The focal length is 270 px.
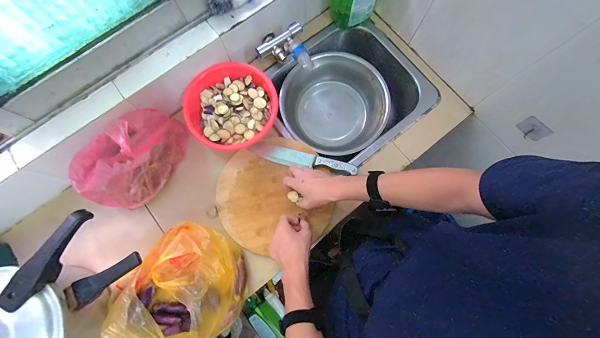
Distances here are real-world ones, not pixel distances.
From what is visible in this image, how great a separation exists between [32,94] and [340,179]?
0.631 meters

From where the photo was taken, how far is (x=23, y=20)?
43.1 centimetres

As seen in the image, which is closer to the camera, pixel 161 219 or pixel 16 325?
pixel 16 325

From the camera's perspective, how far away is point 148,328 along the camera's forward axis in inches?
19.28

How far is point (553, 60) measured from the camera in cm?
50.5

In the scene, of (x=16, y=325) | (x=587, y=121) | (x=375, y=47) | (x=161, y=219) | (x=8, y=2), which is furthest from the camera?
(x=375, y=47)

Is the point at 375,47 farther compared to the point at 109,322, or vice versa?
the point at 375,47

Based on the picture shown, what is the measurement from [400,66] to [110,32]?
2.324 feet

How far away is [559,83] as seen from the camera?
1.713 feet

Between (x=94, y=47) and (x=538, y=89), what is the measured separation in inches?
35.95

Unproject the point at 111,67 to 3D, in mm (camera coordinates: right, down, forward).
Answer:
(-409, -221, 587)

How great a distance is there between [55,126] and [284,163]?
507mm

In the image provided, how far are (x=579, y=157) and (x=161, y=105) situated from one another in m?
0.961

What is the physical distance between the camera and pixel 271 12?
0.689 metres

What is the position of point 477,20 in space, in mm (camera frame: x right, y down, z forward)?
(385, -322, 584)

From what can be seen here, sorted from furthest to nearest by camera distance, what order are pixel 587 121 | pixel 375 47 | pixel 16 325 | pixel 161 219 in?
pixel 375 47 > pixel 161 219 > pixel 587 121 > pixel 16 325

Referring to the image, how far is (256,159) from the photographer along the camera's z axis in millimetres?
703

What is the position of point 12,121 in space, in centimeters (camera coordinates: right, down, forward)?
(-56.6, -9.4, 53.1)

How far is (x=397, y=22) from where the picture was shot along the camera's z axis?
750 mm

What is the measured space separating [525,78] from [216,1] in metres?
0.679

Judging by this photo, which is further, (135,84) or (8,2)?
(135,84)

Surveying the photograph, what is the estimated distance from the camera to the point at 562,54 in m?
0.488

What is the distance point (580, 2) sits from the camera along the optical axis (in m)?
0.436
